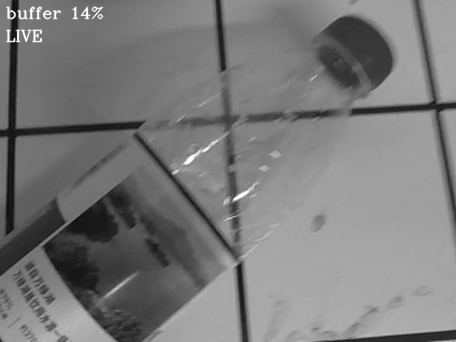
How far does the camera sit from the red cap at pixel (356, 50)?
0.198 metres
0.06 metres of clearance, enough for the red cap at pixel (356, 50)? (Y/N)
Y
